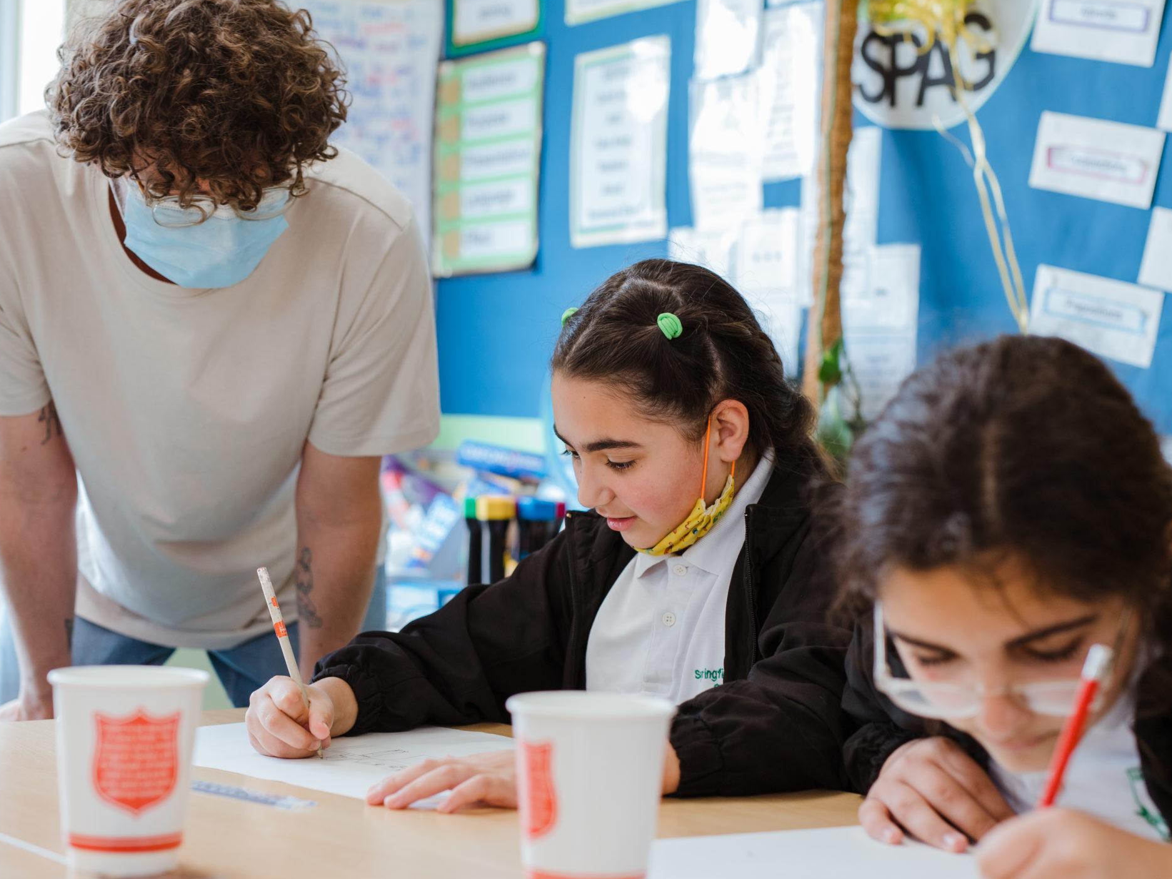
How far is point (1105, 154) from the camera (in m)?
1.949
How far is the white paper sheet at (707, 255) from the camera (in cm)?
253.1
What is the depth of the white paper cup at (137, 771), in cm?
83.7
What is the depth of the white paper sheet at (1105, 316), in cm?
194.2
